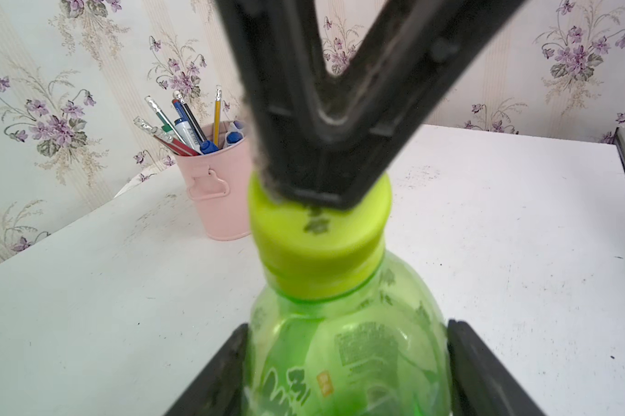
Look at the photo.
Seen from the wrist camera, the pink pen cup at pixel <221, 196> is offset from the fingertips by 15.5 centimeters left.
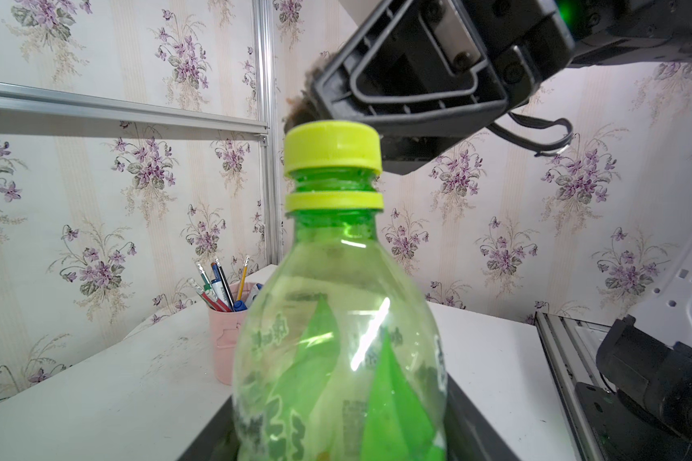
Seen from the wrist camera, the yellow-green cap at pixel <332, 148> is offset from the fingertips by 0.5 centimeters left.
